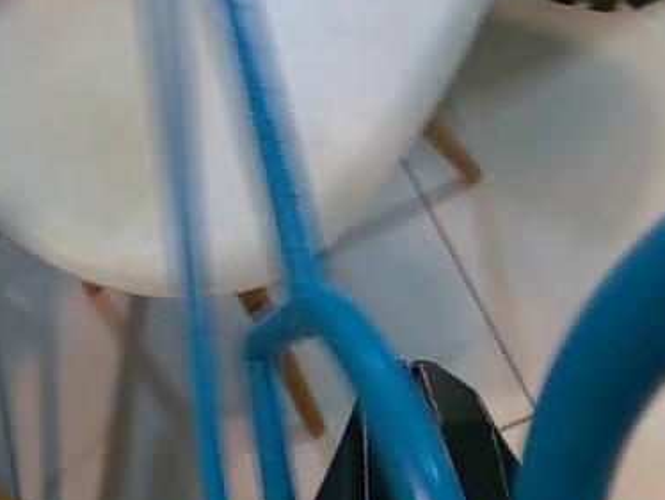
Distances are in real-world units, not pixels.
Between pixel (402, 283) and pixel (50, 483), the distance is 48.0 centimetres.
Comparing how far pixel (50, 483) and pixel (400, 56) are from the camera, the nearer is pixel (400, 56).
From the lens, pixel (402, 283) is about 85.3 centimetres away.
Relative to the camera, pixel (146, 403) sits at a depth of 85.8 centimetres.
